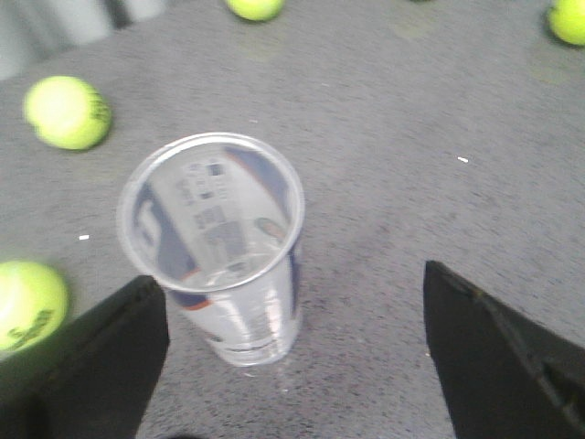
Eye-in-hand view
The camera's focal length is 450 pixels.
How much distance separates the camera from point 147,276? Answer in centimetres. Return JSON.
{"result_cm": 10.9}
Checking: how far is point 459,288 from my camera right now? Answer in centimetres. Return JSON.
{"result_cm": 9.7}
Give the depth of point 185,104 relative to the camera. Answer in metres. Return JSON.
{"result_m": 0.480}
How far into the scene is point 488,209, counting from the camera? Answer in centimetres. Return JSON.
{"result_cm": 41.5}
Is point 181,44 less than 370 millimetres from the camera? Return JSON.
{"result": false}
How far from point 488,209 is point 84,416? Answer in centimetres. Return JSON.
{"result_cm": 40.3}
